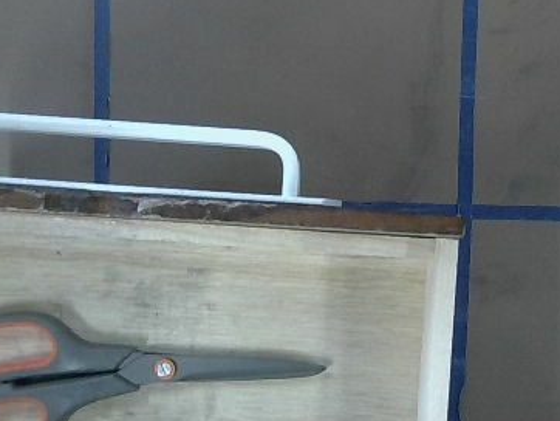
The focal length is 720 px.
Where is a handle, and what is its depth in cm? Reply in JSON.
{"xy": [5, 347], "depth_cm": 36.4}
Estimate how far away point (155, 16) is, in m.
0.47
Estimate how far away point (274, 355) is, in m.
0.37
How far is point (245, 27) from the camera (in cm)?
47.3
